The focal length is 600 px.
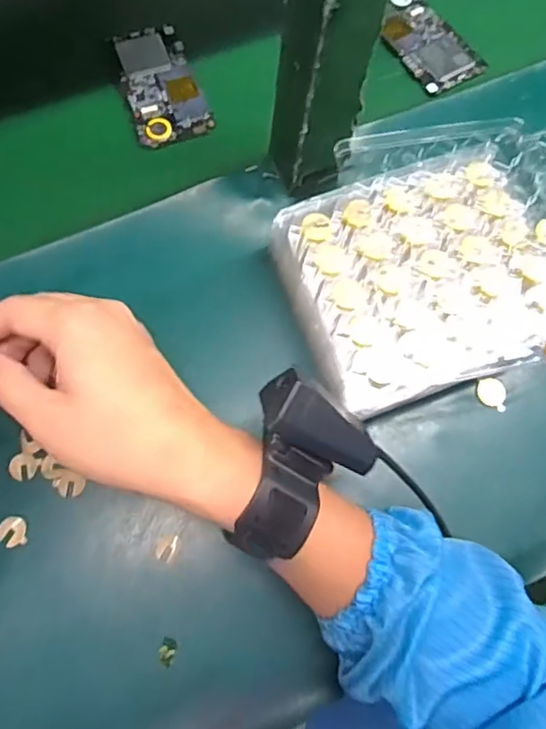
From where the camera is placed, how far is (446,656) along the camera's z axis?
0.326m

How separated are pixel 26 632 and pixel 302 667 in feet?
0.566

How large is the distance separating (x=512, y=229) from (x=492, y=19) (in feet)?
1.794

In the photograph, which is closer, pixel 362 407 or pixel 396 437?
pixel 362 407

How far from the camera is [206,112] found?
1.625 ft

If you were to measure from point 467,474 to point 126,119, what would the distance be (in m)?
0.389

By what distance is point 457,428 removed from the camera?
17.27 inches

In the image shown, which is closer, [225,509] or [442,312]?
[225,509]

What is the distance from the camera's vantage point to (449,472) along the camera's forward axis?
429 mm

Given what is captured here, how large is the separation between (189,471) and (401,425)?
18.6 cm

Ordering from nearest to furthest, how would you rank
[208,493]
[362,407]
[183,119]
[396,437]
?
[208,493] → [362,407] → [396,437] → [183,119]

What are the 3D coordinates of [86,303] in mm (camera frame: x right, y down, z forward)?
(-97, -33, 310)

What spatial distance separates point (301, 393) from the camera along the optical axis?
1.019 ft

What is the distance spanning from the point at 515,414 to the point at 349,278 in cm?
16.7

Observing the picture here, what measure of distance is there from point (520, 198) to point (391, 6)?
0.281 m

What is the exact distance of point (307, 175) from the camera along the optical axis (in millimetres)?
434

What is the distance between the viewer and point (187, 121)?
493mm

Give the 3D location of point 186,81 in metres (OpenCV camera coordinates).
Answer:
(-0.076, -0.250, 0.503)

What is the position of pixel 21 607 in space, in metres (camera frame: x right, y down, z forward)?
(-0.158, 0.150, 0.394)

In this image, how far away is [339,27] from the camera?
11.99 inches

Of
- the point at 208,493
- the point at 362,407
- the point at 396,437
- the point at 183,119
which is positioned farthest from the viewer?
the point at 183,119

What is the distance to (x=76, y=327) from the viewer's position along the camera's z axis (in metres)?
0.301

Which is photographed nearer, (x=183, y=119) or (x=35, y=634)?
(x=35, y=634)
